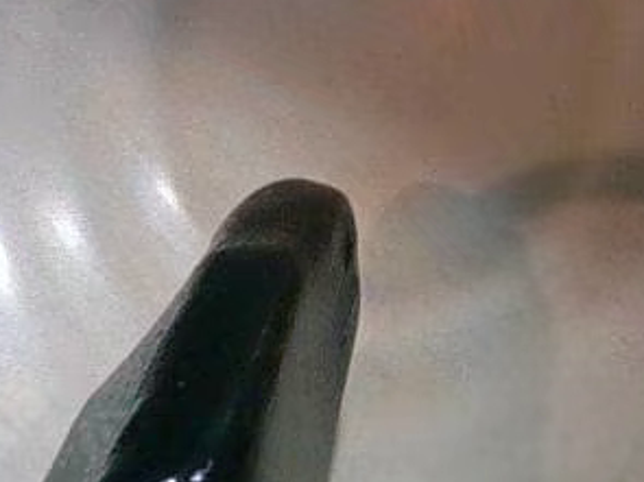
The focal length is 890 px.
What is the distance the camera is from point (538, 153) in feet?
0.394

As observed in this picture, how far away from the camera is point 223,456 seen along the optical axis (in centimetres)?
6.5

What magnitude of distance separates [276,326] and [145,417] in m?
0.012

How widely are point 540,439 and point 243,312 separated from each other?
2.04 inches

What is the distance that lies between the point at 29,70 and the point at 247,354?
9.3 cm

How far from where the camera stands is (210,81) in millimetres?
136

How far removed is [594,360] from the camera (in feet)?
0.360

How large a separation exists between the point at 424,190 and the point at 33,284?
0.060m

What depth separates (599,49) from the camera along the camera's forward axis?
116mm

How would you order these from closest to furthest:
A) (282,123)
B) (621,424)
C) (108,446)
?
(108,446)
(621,424)
(282,123)

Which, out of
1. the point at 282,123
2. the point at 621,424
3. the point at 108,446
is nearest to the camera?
the point at 108,446

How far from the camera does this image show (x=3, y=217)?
5.73 inches

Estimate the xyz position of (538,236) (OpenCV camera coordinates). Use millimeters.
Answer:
(29, 0, 119)

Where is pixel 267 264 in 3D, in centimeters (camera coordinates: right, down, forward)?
(-0.5, 0.2, 8.0)

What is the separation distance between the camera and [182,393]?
68 millimetres

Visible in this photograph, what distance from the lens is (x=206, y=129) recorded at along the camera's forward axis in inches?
5.34

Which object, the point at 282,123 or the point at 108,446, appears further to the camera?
the point at 282,123

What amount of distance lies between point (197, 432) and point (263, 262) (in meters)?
0.019

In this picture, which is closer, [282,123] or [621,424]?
[621,424]

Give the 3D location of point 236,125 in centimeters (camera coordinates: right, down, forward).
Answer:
(-1.2, -1.7, 13.4)

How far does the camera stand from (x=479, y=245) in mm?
122

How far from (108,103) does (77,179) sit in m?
0.013
